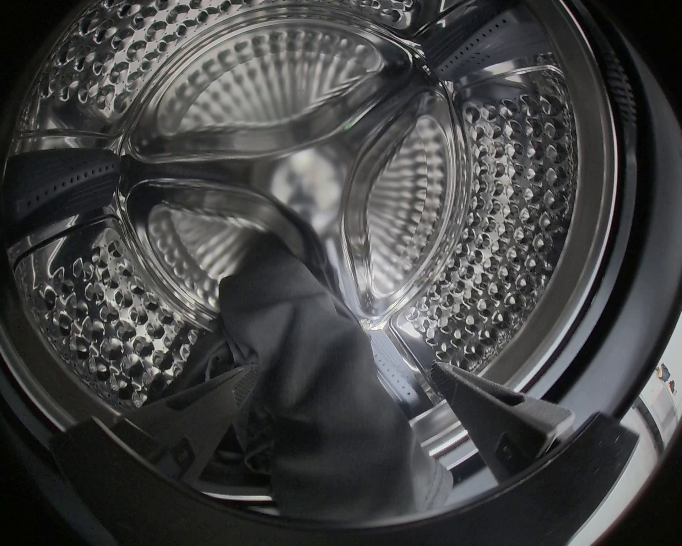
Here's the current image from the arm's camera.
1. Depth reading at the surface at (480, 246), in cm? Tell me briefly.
Along the camera's viewing axis, the surface at (480, 246) is 23.0 centimetres out.
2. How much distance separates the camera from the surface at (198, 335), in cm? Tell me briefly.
The range from the camera to the surface at (198, 335) is 21.4 centimetres.
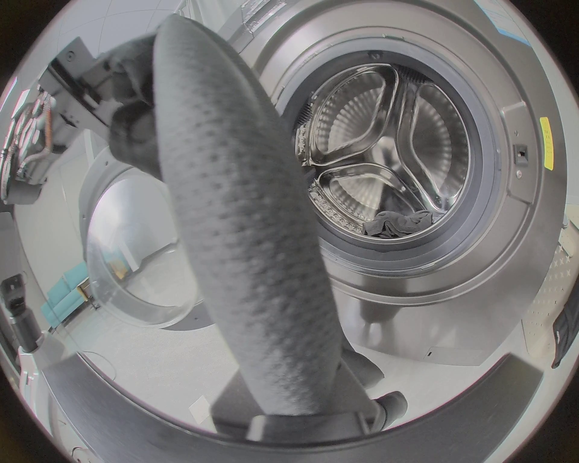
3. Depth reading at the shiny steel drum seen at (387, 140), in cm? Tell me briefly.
Along the camera's viewing axis, the shiny steel drum seen at (387, 140) is 33.5 centimetres out.
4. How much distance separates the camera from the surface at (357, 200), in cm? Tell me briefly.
The range from the camera to the surface at (357, 200) is 51.5 centimetres.
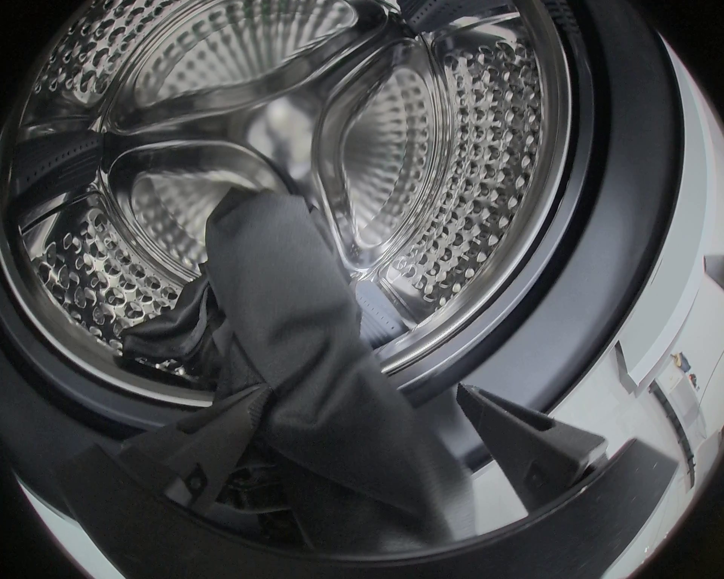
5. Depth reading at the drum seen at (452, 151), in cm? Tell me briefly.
Along the camera's viewing axis, the drum seen at (452, 151) is 25.2 centimetres out.
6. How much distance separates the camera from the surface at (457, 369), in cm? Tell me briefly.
The range from the camera to the surface at (457, 369) is 10.6 centimetres.
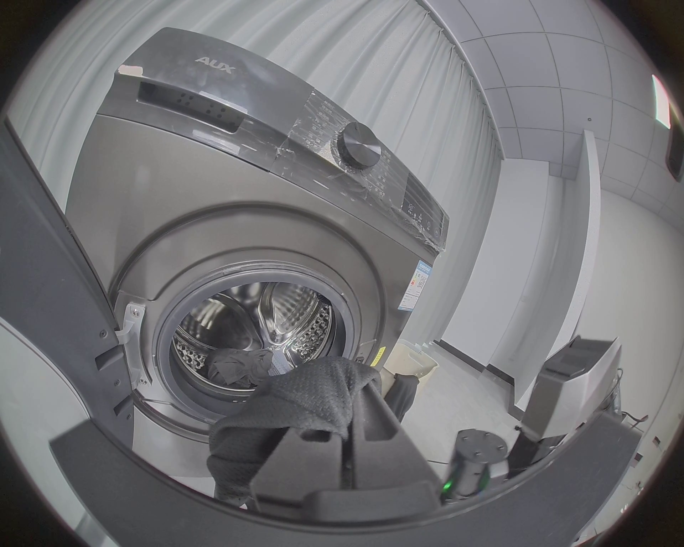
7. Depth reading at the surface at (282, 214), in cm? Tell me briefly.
Along the camera's viewing axis, the surface at (282, 214) is 19.8 centimetres out.
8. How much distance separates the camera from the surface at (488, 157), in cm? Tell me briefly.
The range from the camera to the surface at (488, 157) is 163.5 centimetres.
